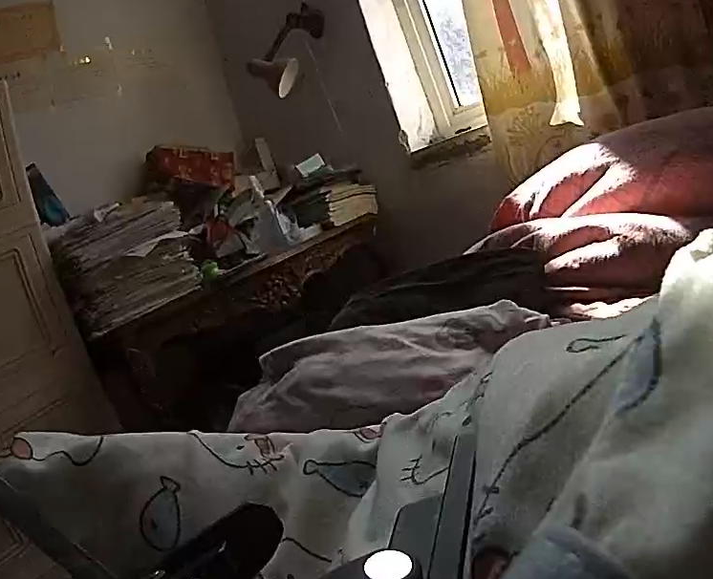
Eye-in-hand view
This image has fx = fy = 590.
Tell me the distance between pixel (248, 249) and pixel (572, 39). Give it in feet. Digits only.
3.2
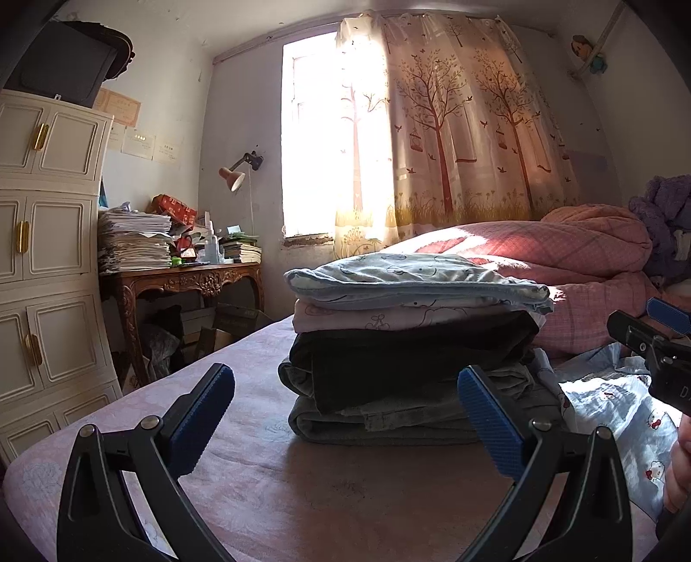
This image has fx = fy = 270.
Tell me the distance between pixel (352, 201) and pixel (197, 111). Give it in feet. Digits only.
4.8
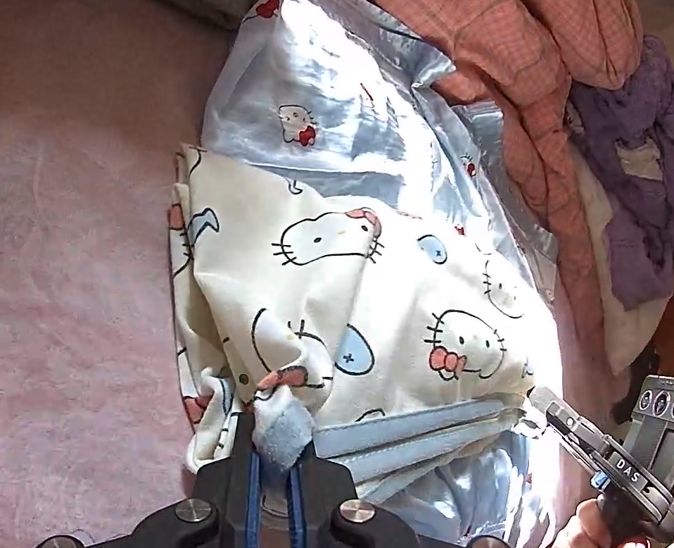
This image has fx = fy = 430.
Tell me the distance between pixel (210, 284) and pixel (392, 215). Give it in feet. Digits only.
0.3
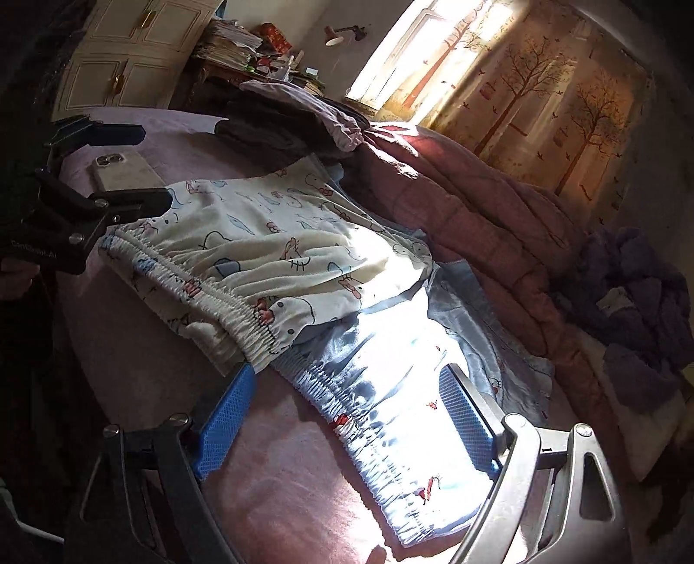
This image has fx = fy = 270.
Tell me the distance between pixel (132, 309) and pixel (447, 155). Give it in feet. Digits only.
2.2
